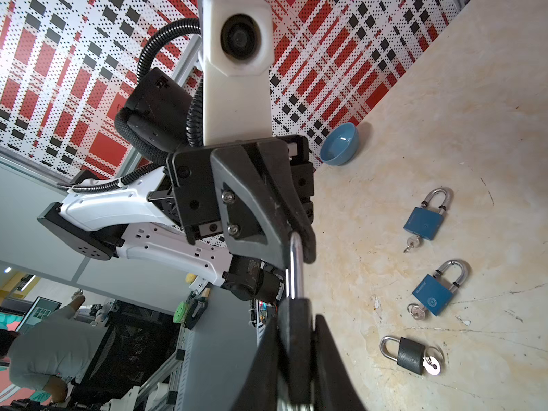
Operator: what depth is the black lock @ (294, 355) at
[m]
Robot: 0.072 meters.
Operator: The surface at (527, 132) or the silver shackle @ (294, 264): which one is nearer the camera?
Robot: Going with the silver shackle @ (294, 264).
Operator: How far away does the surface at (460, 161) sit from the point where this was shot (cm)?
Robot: I'd estimate 34.4 centimeters.
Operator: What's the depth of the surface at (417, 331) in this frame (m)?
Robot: That's 0.293 meters.
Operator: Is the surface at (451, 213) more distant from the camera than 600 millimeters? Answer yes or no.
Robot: No.
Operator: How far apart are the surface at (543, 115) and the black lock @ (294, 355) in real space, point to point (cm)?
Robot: Straight line: 44.5 centimeters.
